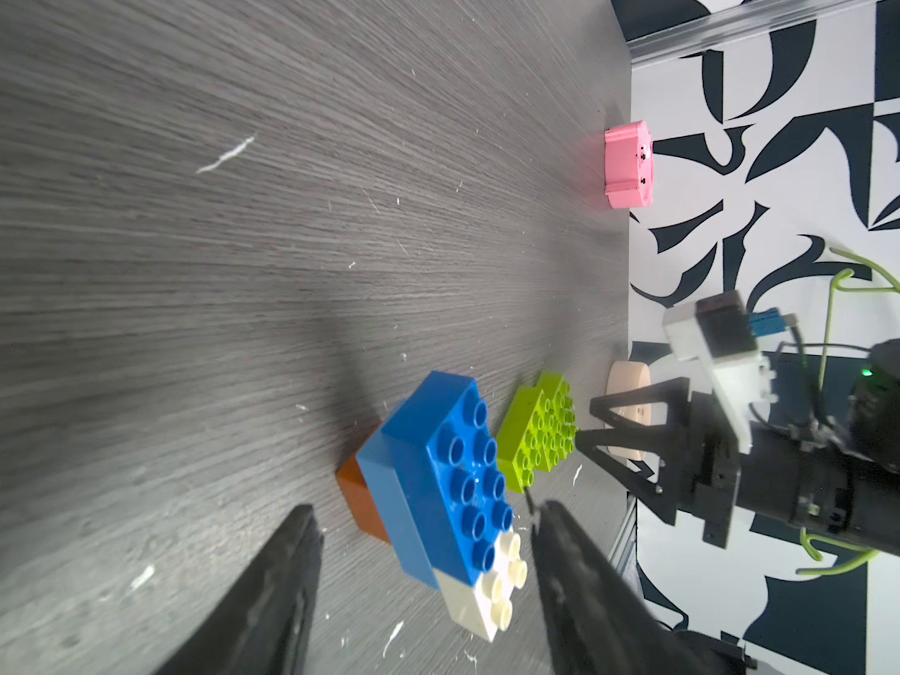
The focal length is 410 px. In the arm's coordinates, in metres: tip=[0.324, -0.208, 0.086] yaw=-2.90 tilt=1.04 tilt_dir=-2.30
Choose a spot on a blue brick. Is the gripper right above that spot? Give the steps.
Blue brick: pixel (439, 443)
Spot straight below the gripper: (250, 465)
Offset right in the picture ≈ 0.028 m
Offset up in the picture ≈ 0.010 m
Picture right, in the arm's axes = (cos(yaw), sin(yaw)) = (cos(-2.90), sin(-2.90)) = (-0.971, -0.239)
Picture up, in the arm's axes = (-sin(yaw), cos(yaw)) = (0.239, -0.971)
Move = offset right × picture right + offset up × picture up = 0.028 × (-0.971, -0.239) + 0.010 × (0.239, -0.971) = (-0.025, -0.016) m
Goal = tip + move = (0.324, -0.208) + (-0.025, -0.016) = (0.299, -0.224) m
Length of the move = √((-0.025)² + (-0.016)²) = 0.030 m
Lined up (within 0.02 m)? 0.030 ≥ 0.02, so no
